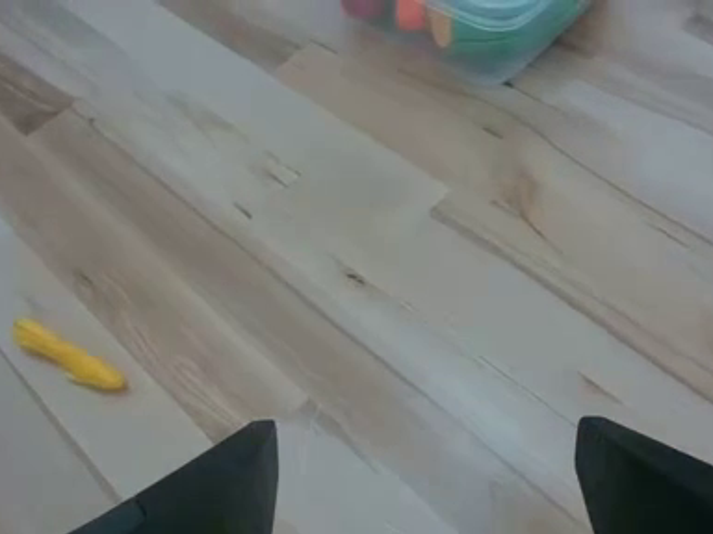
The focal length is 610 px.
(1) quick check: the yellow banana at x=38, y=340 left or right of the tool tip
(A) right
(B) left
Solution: (B)
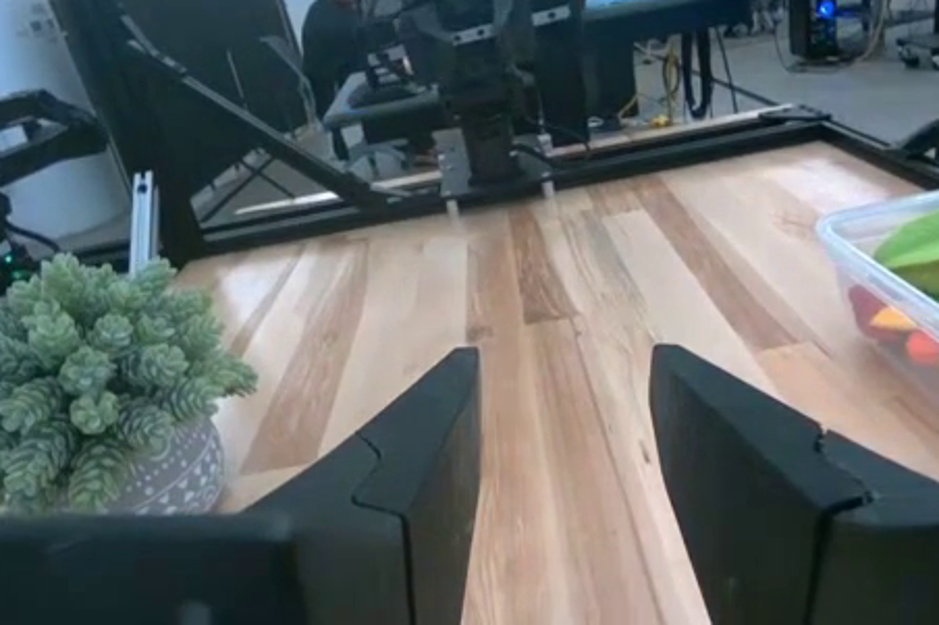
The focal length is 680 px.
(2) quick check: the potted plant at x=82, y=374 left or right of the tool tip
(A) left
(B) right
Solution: (A)
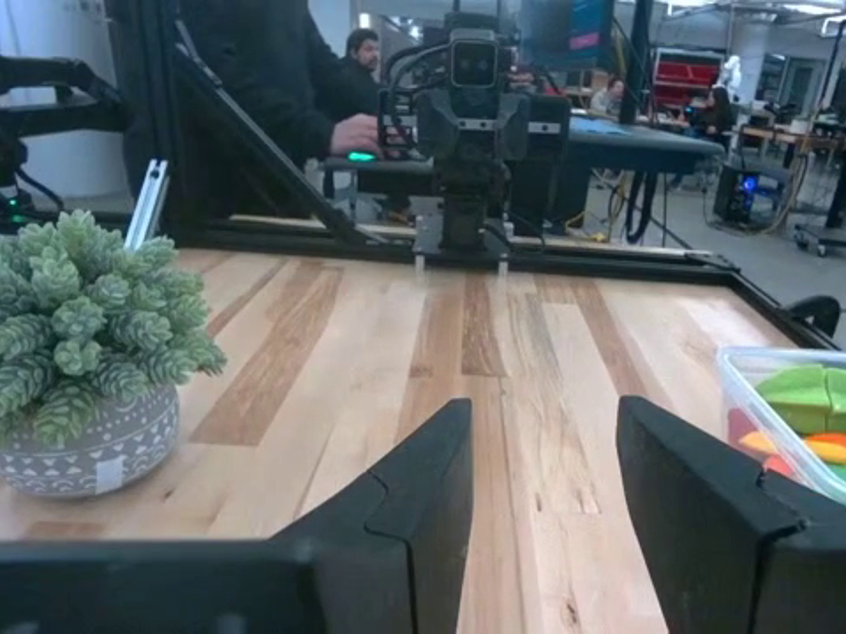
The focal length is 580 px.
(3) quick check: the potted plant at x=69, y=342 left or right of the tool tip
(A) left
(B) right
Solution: (A)
